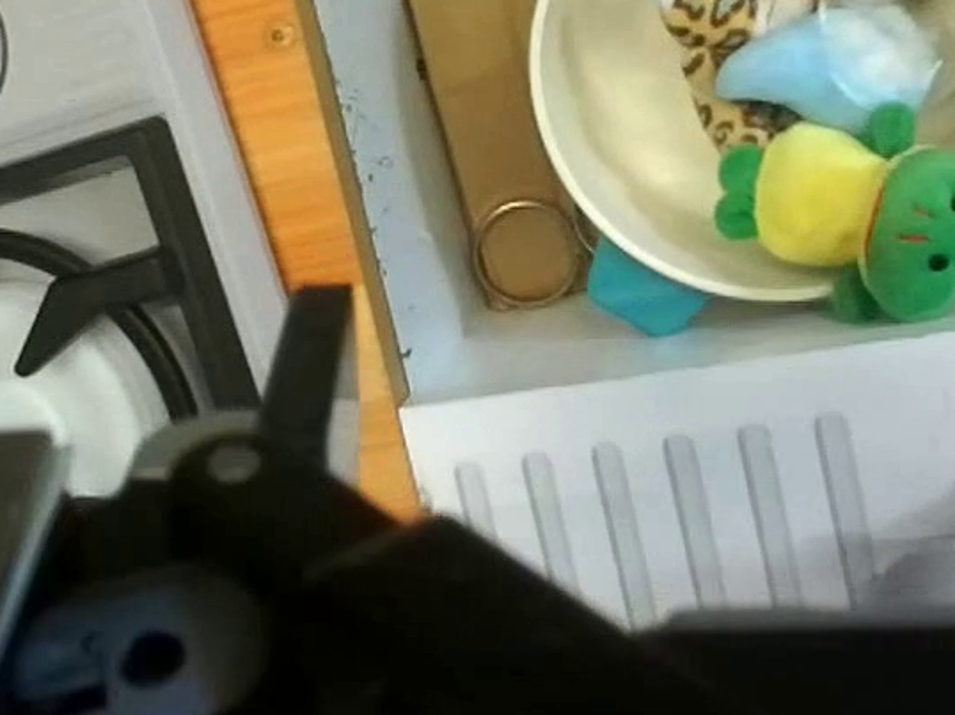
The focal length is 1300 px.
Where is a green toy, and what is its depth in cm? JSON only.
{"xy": [877, 206], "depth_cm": 33.1}
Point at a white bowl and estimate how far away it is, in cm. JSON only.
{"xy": [623, 141], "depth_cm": 37.0}
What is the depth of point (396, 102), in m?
0.383
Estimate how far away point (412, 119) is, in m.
0.393
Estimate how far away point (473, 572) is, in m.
0.092
